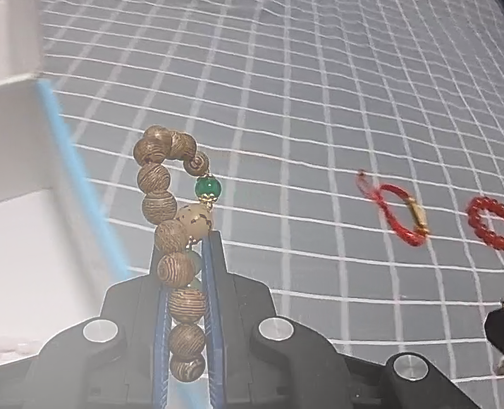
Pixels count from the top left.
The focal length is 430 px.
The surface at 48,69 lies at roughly 43.9 centimetres from the camera.
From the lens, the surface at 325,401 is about 6.8 centimetres away.
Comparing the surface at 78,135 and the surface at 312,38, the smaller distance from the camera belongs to the surface at 78,135.
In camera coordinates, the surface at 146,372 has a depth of 7.6 centimetres.
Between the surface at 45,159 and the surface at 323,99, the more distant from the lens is the surface at 323,99.
